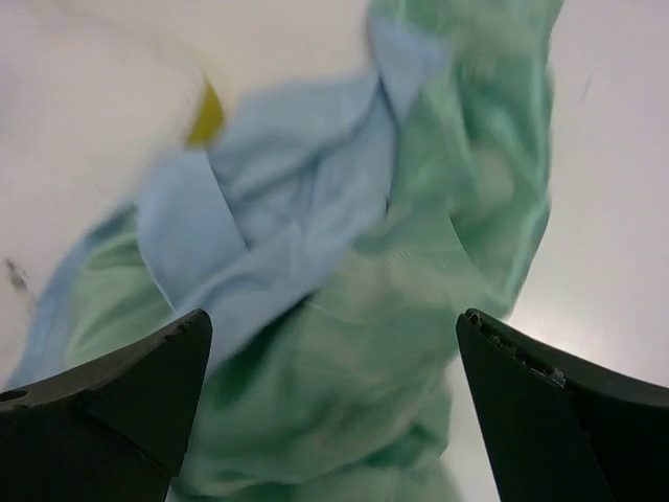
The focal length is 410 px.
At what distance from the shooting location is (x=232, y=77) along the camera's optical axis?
13.31 inches

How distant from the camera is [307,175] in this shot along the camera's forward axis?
0.278m

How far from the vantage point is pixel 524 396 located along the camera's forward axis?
0.317ft

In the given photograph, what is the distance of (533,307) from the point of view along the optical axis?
11.37 inches

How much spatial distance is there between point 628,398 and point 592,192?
27.5cm

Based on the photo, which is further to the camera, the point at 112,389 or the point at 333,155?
the point at 333,155

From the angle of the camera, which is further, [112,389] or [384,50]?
[384,50]

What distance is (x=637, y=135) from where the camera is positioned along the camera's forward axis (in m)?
0.298

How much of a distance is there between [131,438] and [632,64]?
391 millimetres

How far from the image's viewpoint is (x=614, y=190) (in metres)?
0.294

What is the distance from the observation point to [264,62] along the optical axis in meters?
0.340

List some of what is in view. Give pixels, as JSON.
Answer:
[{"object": "fabric", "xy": [418, 263]}]

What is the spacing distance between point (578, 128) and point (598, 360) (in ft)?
0.554

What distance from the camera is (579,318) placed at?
0.284m

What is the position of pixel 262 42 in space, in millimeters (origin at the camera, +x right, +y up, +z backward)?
(-65, 179, -345)

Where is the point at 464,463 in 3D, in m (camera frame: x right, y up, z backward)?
(0.085, -0.142, -0.275)

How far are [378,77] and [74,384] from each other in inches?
10.97
